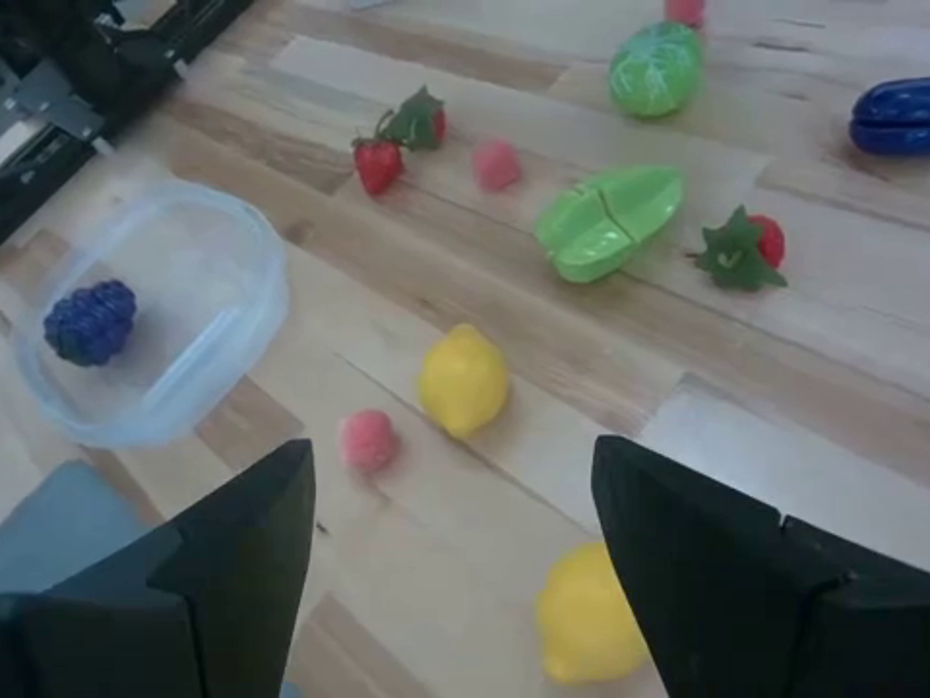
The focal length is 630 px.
For the yellow lemon near (464,377), the width is 45 mm.
The span of the purple berry near (90,320) from edge to edge is 61 mm.
Looking at the green cabbage-like ball near (657,61) and the yellow lemon near (464,377), what sits nearer the lens is the yellow lemon.
Seen from the camera, the strawberry near (378,156) lies at a depth of 407 mm.
From the green cabbage-like ball near (657,61) to the purple berry near (90,320) it is 369 mm.
